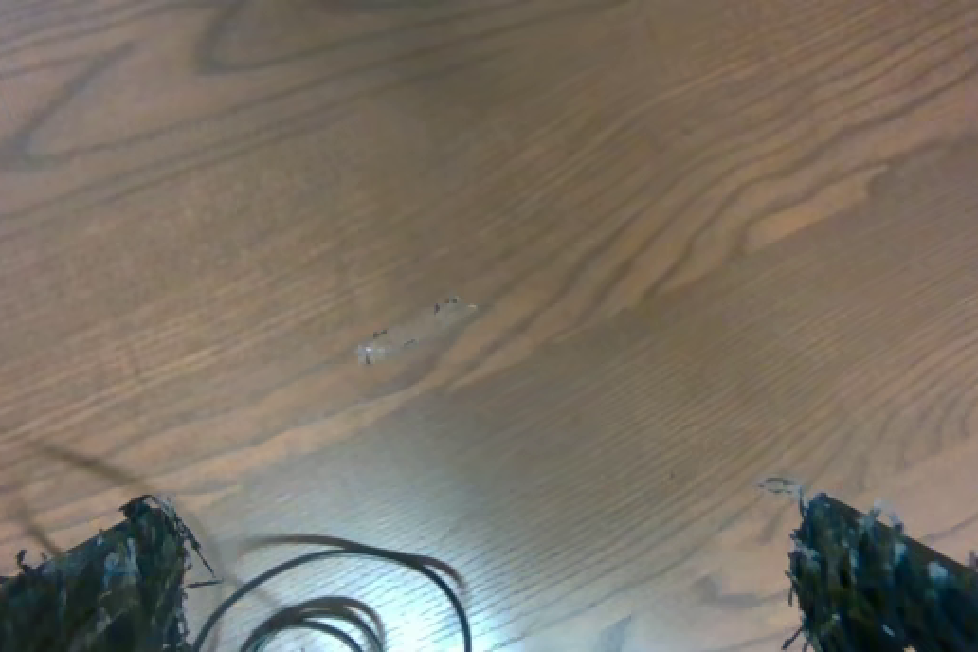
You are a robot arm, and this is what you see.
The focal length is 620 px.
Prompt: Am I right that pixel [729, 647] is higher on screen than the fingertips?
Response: no

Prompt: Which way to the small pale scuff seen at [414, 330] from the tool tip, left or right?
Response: left

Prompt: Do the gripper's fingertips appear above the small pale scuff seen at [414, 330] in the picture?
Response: no

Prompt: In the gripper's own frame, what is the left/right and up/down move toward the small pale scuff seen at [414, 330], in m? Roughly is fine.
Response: left 0.04 m, then down 0.09 m

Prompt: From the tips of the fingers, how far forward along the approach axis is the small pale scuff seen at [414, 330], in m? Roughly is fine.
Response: 0.29 m

